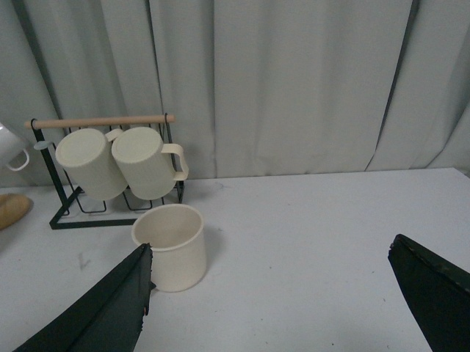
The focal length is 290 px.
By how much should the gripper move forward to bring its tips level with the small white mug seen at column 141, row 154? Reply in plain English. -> 0.30 meters.
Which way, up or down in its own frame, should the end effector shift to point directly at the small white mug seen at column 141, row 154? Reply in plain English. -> The gripper should go down.
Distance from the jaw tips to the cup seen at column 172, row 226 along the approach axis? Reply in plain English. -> 0.27 meters ahead.
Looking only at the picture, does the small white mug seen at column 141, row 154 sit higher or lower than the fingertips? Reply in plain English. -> The small white mug seen at column 141, row 154 is higher in the picture.
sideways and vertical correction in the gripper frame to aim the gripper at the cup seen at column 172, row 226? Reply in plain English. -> It's 0.10 meters to the left and 0.21 meters down.
